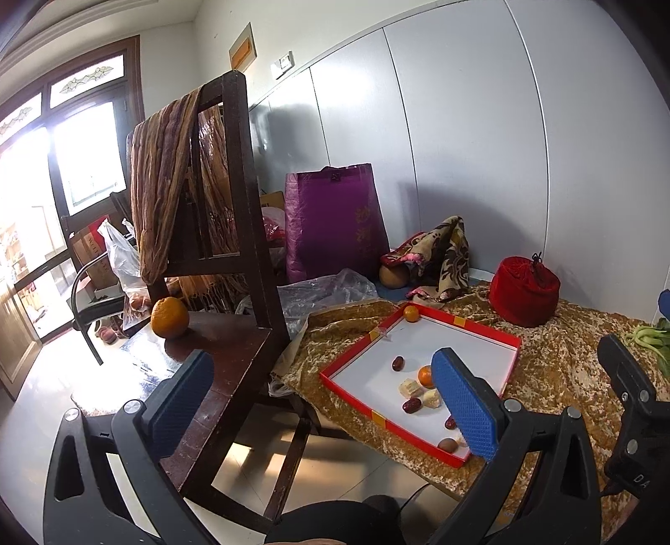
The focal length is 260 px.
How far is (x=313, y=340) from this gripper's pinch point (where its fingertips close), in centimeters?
36.9

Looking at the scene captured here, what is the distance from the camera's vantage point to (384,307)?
1.710ft

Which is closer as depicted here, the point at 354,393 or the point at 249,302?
the point at 354,393

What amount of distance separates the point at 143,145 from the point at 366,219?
1.781 feet

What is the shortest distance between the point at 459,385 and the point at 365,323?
0.408 metres

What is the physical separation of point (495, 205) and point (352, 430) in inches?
22.83

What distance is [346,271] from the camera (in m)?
0.592

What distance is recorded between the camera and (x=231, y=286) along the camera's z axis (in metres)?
0.660

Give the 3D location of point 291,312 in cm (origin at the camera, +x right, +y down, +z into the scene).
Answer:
(-6.7, 7.8, 54.2)

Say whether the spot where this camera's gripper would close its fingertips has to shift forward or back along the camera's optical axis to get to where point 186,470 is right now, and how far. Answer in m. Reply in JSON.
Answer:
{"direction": "forward", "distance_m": 0.073}

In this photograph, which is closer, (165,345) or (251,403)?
(251,403)

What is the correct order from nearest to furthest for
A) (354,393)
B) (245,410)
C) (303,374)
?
(245,410)
(354,393)
(303,374)

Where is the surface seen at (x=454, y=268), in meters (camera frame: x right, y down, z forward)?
(0.311, -0.017, 0.555)

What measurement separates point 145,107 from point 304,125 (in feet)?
5.922

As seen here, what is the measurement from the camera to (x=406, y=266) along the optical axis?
64.1cm

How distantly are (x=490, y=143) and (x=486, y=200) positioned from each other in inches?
5.67

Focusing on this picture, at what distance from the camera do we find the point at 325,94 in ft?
2.541

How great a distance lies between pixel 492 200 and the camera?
0.513 m

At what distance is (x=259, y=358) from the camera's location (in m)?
0.396

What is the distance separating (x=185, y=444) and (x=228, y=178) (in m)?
0.470

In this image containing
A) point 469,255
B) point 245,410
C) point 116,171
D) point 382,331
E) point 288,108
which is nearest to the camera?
point 245,410

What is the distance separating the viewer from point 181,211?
1.451ft

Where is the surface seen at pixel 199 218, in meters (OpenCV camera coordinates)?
(-0.234, -0.109, 0.440)

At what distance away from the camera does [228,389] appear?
0.324m

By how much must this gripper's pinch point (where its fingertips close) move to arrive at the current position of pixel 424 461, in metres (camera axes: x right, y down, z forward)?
(0.131, 0.204, 0.119)

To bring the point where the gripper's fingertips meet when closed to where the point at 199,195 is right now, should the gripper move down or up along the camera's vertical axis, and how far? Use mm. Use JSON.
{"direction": "up", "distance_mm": 185}
